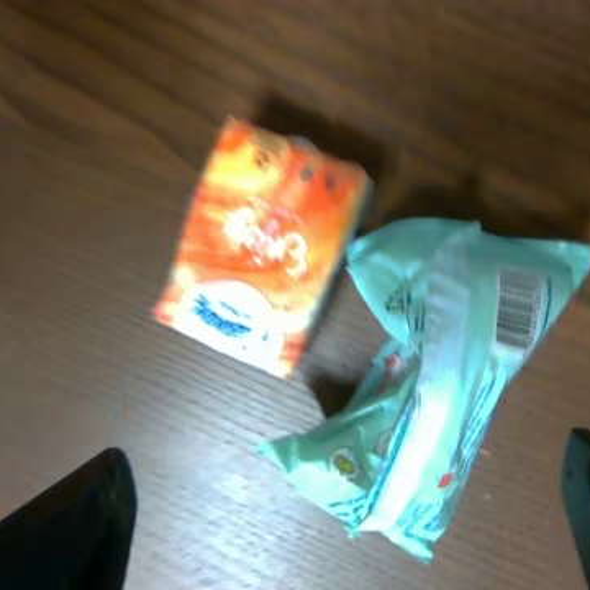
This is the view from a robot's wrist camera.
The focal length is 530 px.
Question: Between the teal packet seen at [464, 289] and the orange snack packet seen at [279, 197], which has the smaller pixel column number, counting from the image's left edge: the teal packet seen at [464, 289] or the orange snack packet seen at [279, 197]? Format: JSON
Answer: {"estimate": "the orange snack packet"}

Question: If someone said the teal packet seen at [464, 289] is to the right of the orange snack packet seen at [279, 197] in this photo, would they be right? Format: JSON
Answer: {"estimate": "yes"}

